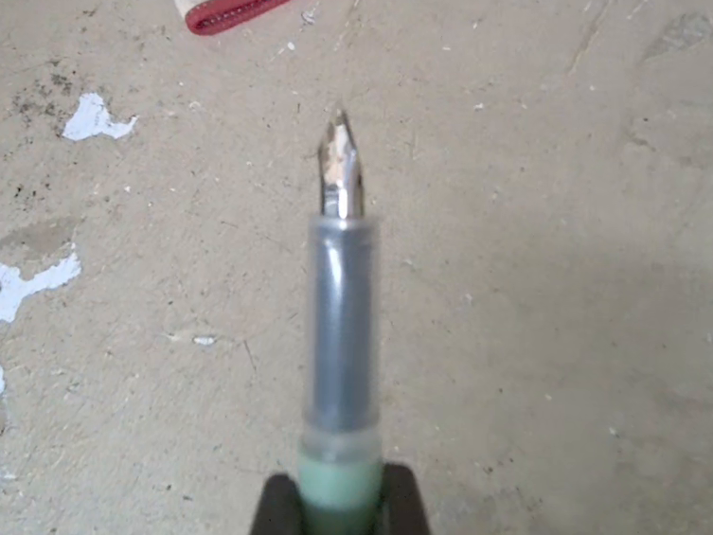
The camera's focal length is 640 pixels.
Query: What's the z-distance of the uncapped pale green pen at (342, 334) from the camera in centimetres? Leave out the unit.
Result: 8.7
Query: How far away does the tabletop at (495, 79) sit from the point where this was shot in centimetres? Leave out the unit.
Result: 23.1
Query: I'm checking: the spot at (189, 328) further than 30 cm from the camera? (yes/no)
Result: No
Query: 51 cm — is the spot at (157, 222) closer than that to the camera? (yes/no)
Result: Yes
